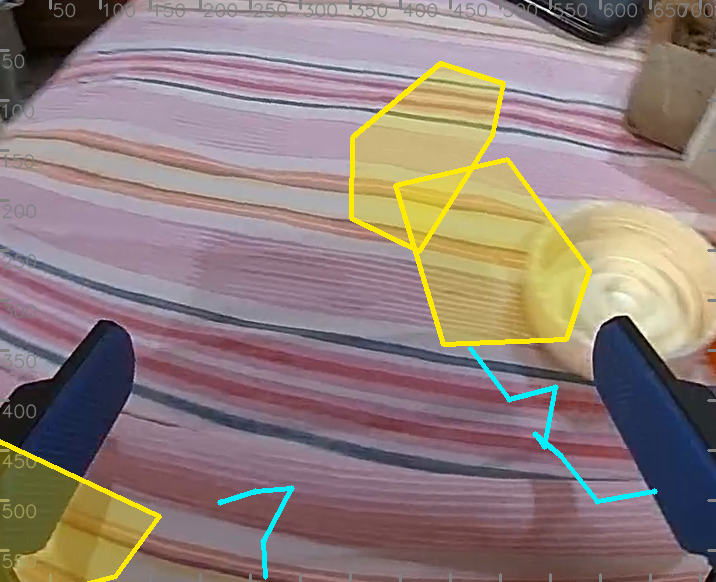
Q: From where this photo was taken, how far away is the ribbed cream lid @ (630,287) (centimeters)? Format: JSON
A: {"estimate_cm": 16.0}
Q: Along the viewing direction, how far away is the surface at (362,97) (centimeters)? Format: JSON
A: {"estimate_cm": 22.4}
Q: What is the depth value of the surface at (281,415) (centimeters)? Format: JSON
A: {"estimate_cm": 14.4}
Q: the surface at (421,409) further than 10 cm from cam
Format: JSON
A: {"estimate": true}
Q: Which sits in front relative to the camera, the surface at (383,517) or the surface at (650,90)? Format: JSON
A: {"estimate": "surface at (383,517)"}
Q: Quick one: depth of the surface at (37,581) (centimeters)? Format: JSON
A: {"estimate_cm": 11.4}
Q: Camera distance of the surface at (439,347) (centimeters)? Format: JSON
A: {"estimate_cm": 15.5}
